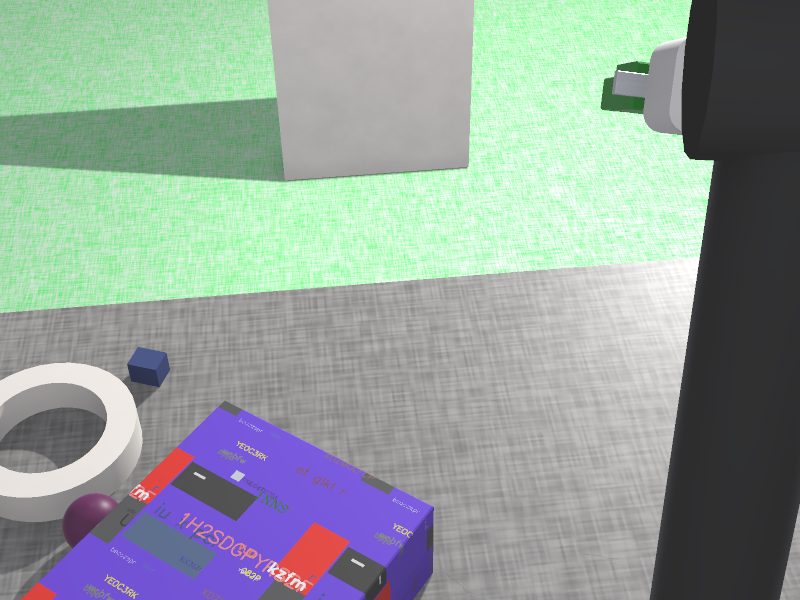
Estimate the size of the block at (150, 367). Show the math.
Actual size: about 2.7 cm
Edges: (128, 363), (168, 371)
Apparent size = sqrt((168 - 128)^2 + (371 - 363)^2) = 41 px
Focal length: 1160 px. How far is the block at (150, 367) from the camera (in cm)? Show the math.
Depth = focal length * actual size / apparent size = 1160 * 2.7 / 41 = 76.4 cm
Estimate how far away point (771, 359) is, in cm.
32.7
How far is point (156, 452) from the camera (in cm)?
74.8
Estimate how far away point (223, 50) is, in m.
2.484
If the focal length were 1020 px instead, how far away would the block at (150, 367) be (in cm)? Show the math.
Depth = focal length * actual size / apparent size = 1020 * 2.7 / 41 = 67.2 cm
